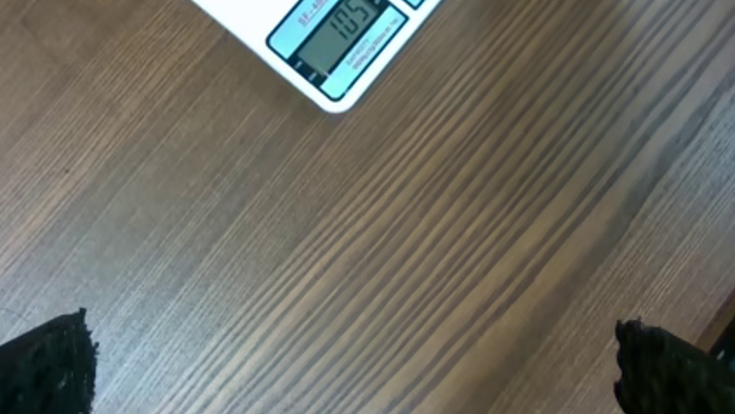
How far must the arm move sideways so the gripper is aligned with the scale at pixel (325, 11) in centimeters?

2.5 left

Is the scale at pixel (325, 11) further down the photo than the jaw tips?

no

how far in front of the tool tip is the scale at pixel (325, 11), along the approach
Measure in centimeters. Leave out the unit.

25.7

